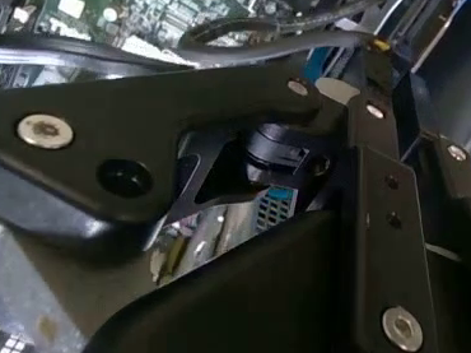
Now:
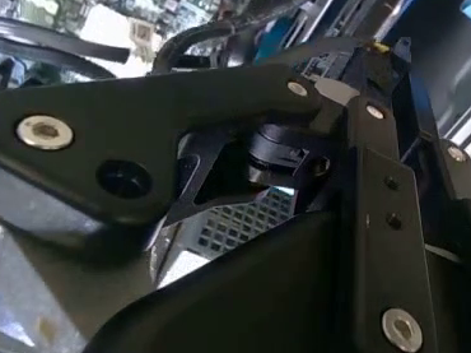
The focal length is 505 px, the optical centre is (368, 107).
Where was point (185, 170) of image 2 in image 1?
on the gripper
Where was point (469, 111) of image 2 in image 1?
out of view
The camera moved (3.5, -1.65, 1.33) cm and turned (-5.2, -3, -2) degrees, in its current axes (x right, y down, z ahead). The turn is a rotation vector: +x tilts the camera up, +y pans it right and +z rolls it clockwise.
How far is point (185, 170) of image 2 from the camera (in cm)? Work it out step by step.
Match in image 1: it moves with the camera, so can't triangulate
Estimated depth ≈ 9.2 cm
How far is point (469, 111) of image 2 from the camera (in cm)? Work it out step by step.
Match in image 1: out of view, so can't triangulate
Estimated depth ≈ 20.4 cm
